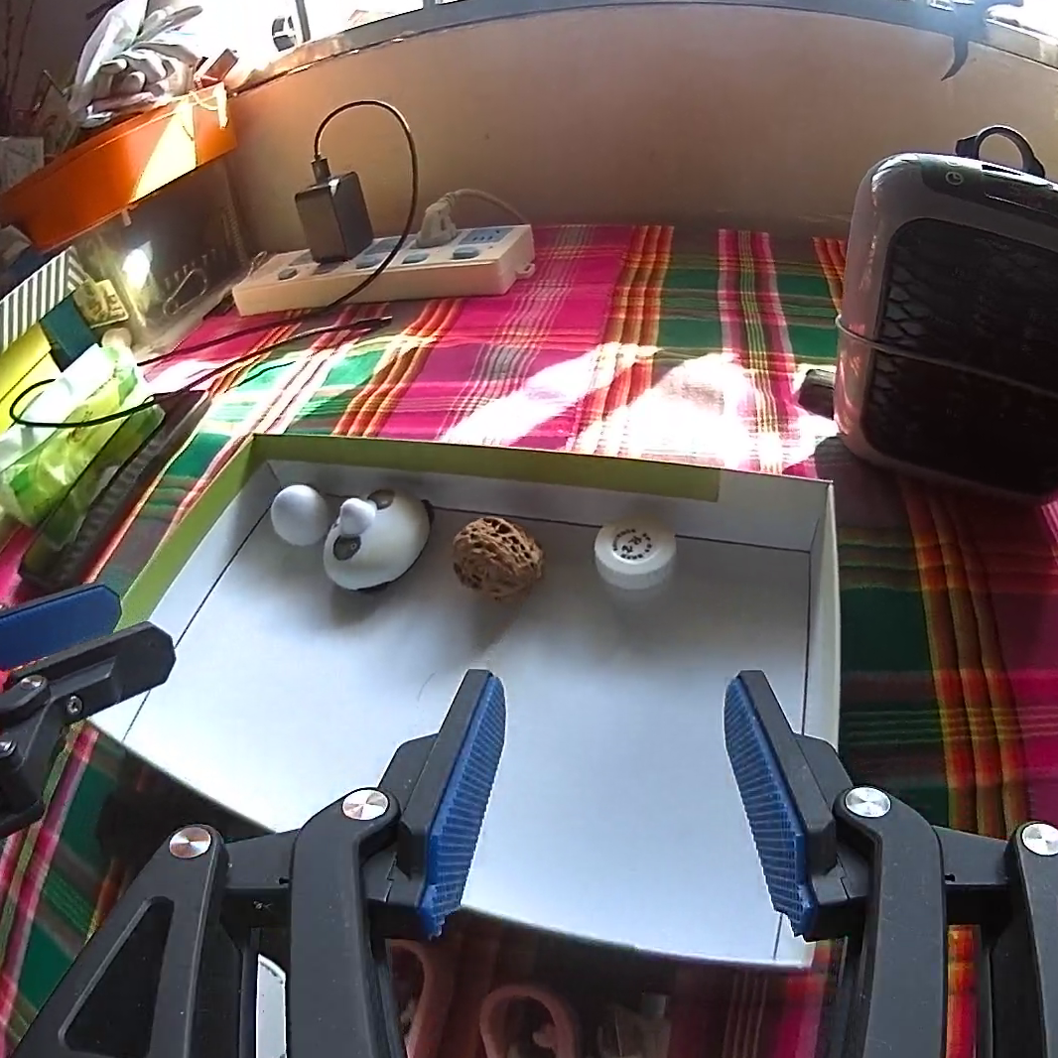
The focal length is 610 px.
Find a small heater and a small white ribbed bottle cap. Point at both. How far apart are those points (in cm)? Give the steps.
Small heater: pixel (991, 304), depth ≈ 16.7 cm
Small white ribbed bottle cap: pixel (638, 550), depth ≈ 19.7 cm
Difference in the image plane ≈ 14.6 cm
Depth difference = 19.7 - 16.7 = 3.0 cm
Straight-line distance = sqrt(difference in the image plane^2 + depth difference^2) = sqrt(14.6^2 + 3.0^2) = 14.9 cm
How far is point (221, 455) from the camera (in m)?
0.29
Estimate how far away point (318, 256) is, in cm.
40.6
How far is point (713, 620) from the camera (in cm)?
19.8
